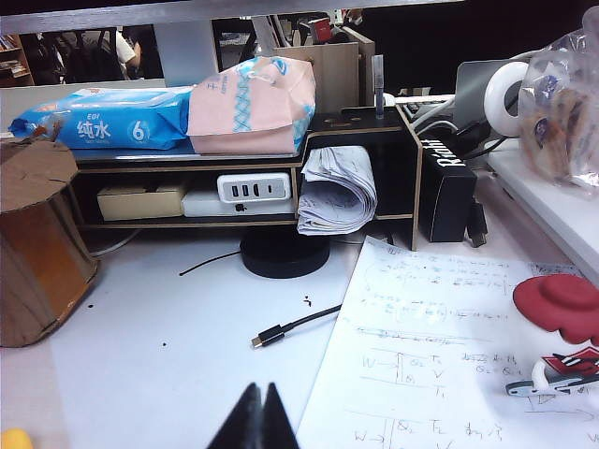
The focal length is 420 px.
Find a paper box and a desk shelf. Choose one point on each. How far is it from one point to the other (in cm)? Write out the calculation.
Paper box: at (37, 253), depth ≈ 36.3 cm
Desk shelf: at (253, 166), depth ≈ 43.4 cm
Gap in the image plane ≈ 19.3 cm
Depth gap = 43.4 - 36.3 = 7.1 cm
Straight-line distance = √(gap in the image plane² + depth gap²) = √(19.3² + 7.1²) = 20.6 cm
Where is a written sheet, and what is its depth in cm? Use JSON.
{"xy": [440, 355], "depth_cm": 32.9}
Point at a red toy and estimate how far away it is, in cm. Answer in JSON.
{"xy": [562, 303], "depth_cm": 26.9}
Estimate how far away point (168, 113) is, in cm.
45.0
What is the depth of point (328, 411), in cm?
29.0
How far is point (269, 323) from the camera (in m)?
0.38
